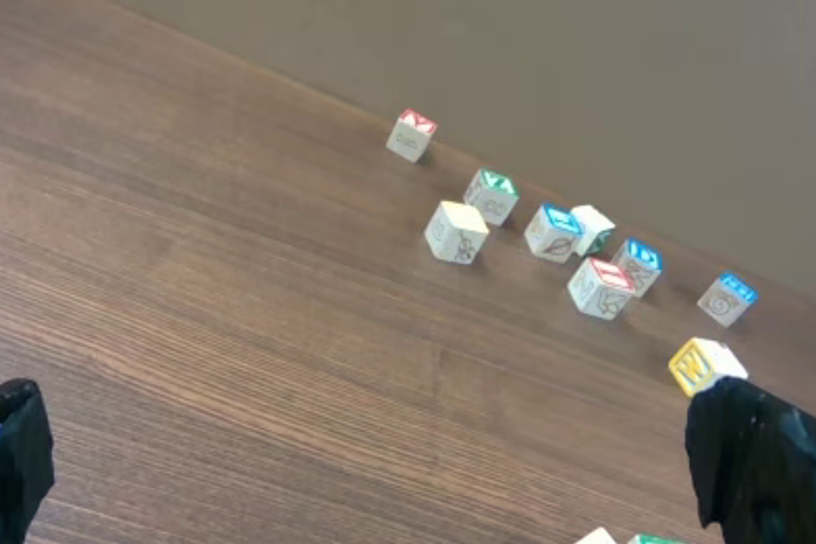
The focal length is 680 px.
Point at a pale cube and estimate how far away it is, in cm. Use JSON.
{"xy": [455, 229], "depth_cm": 45.9}
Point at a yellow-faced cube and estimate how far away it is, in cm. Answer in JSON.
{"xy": [704, 362], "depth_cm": 44.6}
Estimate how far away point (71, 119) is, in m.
0.431
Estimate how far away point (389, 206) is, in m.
0.503
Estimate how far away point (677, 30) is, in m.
0.576
